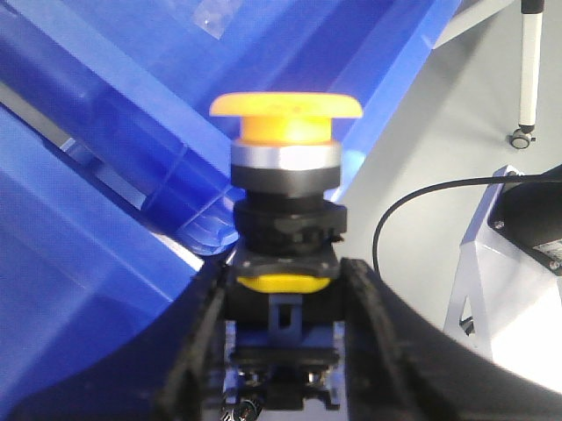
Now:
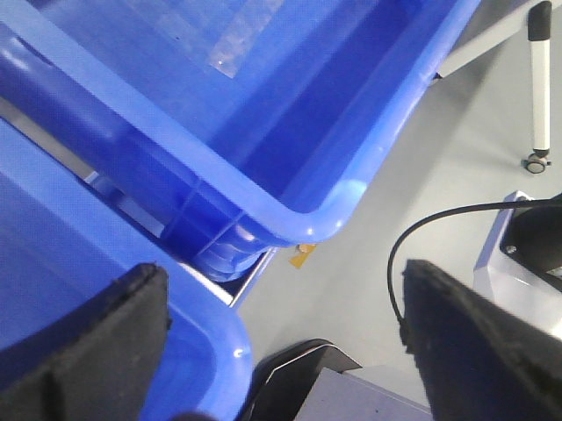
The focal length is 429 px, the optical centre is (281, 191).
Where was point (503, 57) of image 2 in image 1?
[494, 30]
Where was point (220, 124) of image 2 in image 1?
[206, 90]
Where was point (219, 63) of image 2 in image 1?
[205, 22]
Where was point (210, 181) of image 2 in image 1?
[196, 148]
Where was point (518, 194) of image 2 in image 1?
[508, 168]
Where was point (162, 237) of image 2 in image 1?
[143, 208]
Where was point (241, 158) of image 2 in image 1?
[228, 126]
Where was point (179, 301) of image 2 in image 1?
[162, 278]
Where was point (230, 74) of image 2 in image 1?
[216, 35]
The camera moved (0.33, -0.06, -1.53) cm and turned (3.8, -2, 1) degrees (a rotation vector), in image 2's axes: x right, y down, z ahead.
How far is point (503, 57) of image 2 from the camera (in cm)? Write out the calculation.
Match in image 1: (494, 30)
Lens distortion: small
Corrected for the turn = (494, 30) rotated by (-3.8, 2, -1) degrees = (505, 55)
Shift in x = 505 - 503 = 2 px, too small to triangulate
Depth ≈ 173.9 cm
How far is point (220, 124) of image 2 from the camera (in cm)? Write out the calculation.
Match in image 1: (206, 90)
Lens distortion: small
Corrected for the turn = (206, 90) rotated by (-3.8, 2, -1) degrees = (221, 121)
Shift in y = 121 - 124 = -3 px, too small to triangulate
Depth ≈ 39.4 cm
